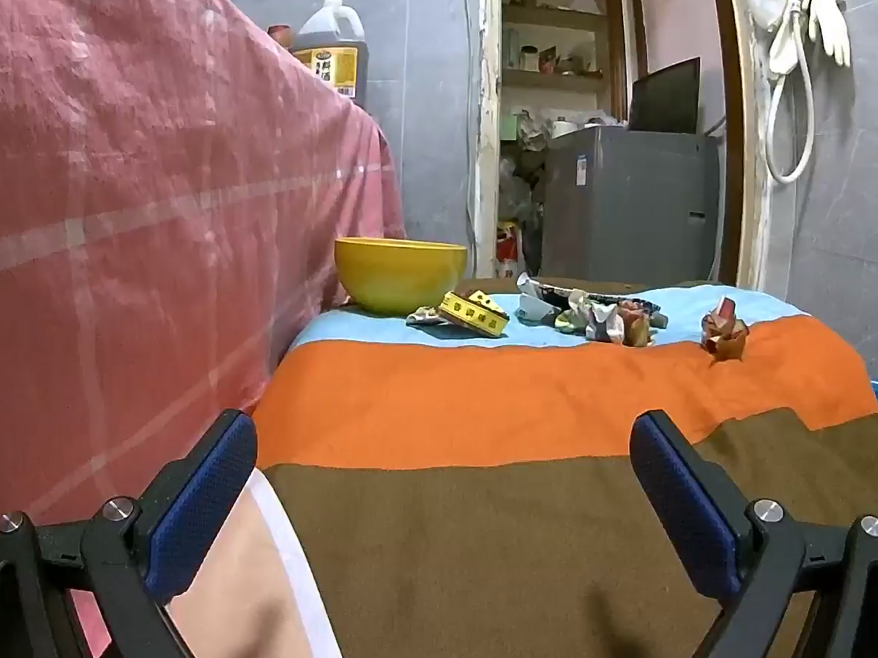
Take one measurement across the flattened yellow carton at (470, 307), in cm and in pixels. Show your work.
Physical size ≈ 5.9 cm
Edges: (444, 295), (506, 325)
Apparent size = √((506 − 444)² + (325 − 295)²) = 69 px
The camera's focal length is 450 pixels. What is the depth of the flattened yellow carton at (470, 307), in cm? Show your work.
Depth = focal length × physical size / apparent size = 450 × 5.9 / 69 = 38.5 cm
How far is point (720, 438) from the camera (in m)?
0.197
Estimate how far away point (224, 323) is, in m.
0.253
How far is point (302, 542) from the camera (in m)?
0.150
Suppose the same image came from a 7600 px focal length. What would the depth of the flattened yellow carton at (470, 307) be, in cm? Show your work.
Depth = focal length × physical size / apparent size = 7600 × 5.9 / 69 = 649.9 cm
